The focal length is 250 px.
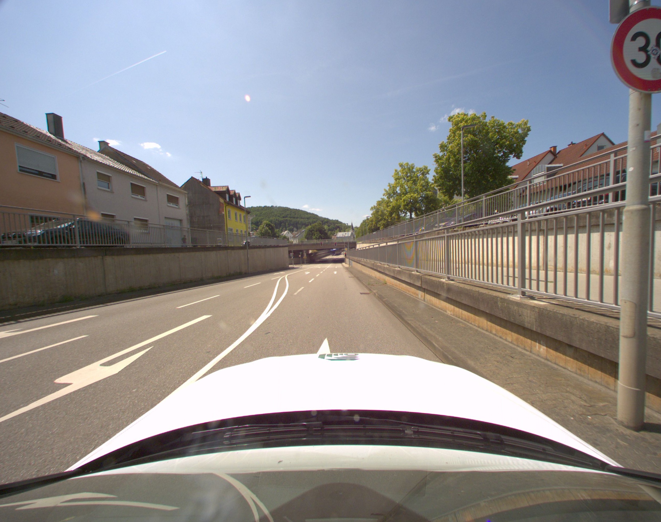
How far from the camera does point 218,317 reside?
6773 millimetres

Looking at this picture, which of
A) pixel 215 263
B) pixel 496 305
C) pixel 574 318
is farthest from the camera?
pixel 215 263

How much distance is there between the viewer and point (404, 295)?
9.04 meters

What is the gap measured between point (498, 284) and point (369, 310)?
3774 millimetres

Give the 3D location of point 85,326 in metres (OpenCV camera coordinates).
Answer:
(-6.00, 1.59, 5.94)

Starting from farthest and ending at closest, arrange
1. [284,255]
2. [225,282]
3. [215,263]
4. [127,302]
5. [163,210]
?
[284,255]
[163,210]
[215,263]
[225,282]
[127,302]

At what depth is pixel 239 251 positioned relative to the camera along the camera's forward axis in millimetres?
25398

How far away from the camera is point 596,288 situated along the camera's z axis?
428 centimetres

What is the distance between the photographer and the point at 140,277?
12.5m

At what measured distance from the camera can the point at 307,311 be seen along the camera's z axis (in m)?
7.36

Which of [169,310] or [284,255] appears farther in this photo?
[284,255]

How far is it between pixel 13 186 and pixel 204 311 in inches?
603

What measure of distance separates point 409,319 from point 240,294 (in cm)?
834

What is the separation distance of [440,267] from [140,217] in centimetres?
2585

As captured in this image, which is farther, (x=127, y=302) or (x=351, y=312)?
(x=127, y=302)

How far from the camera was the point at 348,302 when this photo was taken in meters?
8.79

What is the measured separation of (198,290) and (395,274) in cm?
1027

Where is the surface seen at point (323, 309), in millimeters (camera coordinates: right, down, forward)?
(-352, 1516, 7581)

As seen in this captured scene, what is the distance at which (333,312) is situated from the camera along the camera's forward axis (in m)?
7.24

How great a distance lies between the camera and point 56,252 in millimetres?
8729

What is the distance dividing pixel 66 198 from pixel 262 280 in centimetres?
1322

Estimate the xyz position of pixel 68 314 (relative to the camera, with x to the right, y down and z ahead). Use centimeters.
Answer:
(-820, 167, 761)

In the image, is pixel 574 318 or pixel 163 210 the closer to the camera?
pixel 574 318
